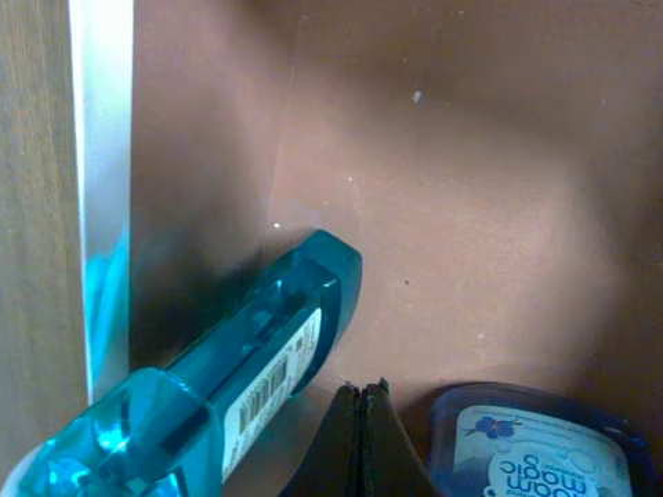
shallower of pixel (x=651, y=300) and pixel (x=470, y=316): Pixel (x=651, y=300)
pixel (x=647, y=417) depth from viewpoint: 16 centimetres
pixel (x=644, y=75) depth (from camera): 13 centimetres
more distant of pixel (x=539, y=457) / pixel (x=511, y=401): Pixel (x=511, y=401)
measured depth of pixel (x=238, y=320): 15 centimetres
